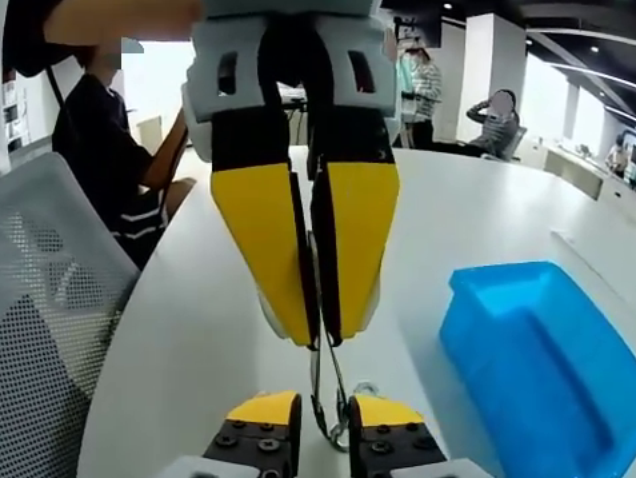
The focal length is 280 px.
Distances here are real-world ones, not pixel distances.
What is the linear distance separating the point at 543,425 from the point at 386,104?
151 mm

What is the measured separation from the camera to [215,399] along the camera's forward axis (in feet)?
0.45

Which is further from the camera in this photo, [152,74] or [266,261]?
[152,74]

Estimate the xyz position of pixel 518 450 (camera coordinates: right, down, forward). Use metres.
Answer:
(0.103, 0.106, 0.086)

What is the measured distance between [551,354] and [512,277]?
77 mm

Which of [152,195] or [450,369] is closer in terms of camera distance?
[450,369]

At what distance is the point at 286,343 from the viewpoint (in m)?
0.18

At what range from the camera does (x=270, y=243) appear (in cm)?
6.8

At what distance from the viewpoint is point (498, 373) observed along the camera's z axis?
0.12m

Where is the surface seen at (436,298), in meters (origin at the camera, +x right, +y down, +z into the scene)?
(0.100, 0.049, 0.219)

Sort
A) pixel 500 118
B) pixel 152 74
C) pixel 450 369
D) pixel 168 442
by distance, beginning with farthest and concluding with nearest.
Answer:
pixel 152 74 → pixel 500 118 → pixel 450 369 → pixel 168 442

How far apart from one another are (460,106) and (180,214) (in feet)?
15.11

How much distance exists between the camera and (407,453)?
5.8 cm

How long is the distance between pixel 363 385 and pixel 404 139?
7.650 feet

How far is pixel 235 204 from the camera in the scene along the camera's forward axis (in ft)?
0.22

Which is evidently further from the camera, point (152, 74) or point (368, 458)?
point (152, 74)

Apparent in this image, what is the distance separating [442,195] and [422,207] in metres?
0.08

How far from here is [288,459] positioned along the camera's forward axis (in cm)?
5.7

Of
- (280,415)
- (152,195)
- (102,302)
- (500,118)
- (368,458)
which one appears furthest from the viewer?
(500,118)

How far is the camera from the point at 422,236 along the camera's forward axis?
30.6 centimetres

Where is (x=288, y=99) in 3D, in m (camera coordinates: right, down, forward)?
(-0.082, -0.387, 0.711)

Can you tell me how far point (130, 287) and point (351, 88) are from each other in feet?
0.85

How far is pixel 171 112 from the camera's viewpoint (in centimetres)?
339.3
